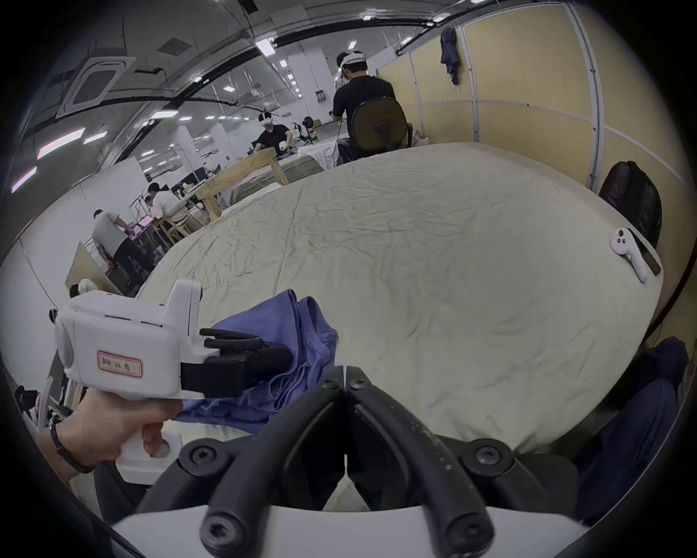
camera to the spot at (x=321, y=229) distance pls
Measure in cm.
Somewhere near 48 cm.
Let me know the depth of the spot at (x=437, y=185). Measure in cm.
It's about 50 cm away.
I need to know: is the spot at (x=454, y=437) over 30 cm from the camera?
no
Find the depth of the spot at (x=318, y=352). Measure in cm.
It's 23 cm away.
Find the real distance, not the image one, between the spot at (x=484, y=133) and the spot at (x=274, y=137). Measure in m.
I'd say 2.71 m.
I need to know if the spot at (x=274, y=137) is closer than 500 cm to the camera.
yes
